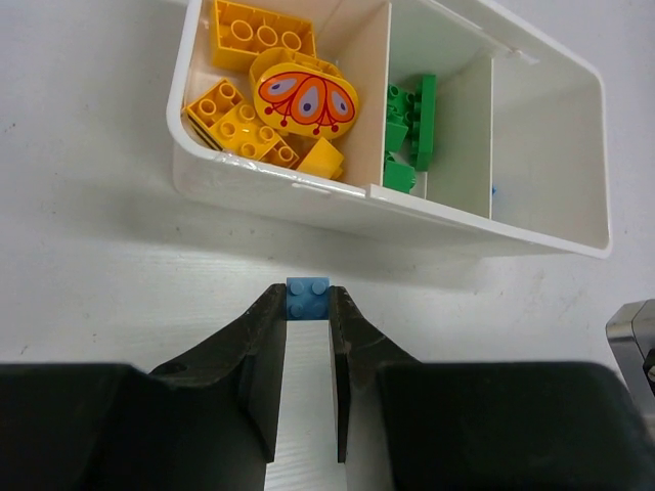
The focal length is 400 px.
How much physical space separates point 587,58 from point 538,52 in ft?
0.92

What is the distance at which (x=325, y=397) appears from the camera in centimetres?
25.8

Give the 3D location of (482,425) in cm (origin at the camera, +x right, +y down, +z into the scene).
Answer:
(1.2, 1.4, 3.1)

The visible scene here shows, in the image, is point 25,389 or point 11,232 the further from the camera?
point 11,232

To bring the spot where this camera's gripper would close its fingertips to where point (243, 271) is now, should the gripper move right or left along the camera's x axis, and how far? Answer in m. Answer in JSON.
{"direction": "left", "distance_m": 0.047}

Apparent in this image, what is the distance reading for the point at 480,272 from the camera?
34.0 centimetres

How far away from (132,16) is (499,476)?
282 millimetres

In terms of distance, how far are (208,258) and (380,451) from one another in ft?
0.68

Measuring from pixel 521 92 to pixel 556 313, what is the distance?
21.0 cm

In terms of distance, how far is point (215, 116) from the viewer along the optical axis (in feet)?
0.75

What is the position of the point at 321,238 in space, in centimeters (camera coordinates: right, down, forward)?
(-0.5, -0.8, 27.1)

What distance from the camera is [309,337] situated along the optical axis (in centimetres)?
25.8

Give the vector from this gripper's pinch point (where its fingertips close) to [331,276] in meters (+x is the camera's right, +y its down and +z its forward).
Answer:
(0.007, 0.001, 0.121)

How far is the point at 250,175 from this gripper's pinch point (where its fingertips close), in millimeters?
56

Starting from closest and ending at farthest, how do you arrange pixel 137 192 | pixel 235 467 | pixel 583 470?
1. pixel 583 470
2. pixel 235 467
3. pixel 137 192

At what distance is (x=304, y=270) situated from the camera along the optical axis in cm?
26.2

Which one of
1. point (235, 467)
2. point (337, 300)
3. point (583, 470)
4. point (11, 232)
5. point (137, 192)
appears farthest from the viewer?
point (137, 192)

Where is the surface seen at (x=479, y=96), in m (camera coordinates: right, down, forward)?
(0.104, -0.107, 0.275)

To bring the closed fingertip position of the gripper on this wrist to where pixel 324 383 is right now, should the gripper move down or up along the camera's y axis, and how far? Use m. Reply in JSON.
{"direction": "down", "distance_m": 0.069}

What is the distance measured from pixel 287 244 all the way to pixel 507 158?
214mm

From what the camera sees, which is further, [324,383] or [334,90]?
[324,383]

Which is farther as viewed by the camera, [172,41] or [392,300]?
[392,300]

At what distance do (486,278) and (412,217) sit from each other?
0.557 ft

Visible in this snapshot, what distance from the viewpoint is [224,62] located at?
0.24 meters

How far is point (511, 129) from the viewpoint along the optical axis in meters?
0.34

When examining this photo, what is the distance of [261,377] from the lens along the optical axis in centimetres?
8.1

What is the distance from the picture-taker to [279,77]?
0.711 feet
